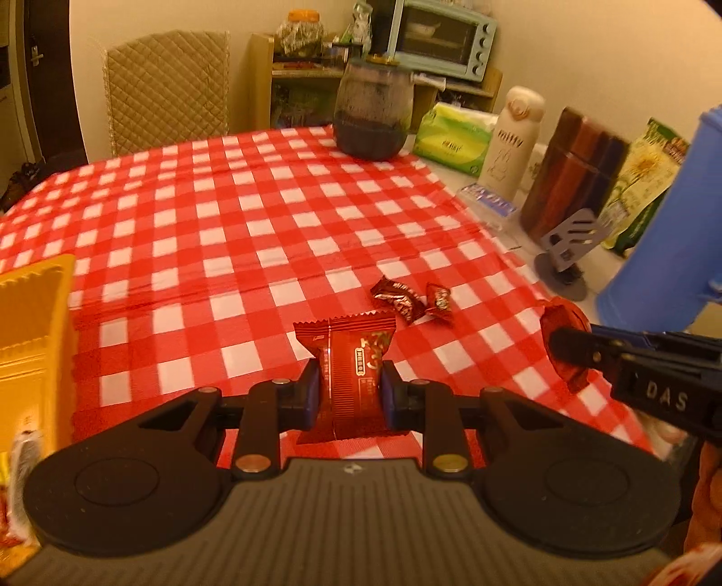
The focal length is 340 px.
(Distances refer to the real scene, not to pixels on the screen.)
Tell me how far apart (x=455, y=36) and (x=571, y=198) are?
104.3cm

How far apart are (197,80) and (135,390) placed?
1.050 meters

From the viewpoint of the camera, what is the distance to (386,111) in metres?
0.465

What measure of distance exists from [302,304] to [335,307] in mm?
29

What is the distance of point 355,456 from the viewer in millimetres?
206

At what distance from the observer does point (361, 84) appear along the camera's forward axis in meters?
0.446

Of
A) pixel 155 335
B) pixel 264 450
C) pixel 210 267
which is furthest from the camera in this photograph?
pixel 210 267

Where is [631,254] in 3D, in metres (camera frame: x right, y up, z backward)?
(0.345, 0.036, -0.305)

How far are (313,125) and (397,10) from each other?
2.013ft

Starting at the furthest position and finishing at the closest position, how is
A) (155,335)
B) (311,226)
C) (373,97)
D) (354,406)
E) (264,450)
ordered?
(373,97) → (311,226) → (155,335) → (354,406) → (264,450)

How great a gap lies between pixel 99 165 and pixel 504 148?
679mm

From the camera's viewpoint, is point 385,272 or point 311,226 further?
point 311,226

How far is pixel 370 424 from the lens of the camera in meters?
0.131

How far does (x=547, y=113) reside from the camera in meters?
0.926

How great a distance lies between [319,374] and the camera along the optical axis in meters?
0.132

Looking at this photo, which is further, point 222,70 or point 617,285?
point 222,70

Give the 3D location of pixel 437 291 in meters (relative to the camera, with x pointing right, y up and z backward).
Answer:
(0.080, -0.007, -0.304)

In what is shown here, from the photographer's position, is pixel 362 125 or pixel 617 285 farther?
pixel 362 125

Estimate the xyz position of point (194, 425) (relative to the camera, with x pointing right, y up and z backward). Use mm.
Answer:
(-39, -35, -72)

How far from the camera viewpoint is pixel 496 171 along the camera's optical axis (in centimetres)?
46.5

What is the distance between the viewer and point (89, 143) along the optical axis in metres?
0.973

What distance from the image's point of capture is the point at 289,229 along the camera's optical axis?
14.56 inches

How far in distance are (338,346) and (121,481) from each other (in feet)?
0.363
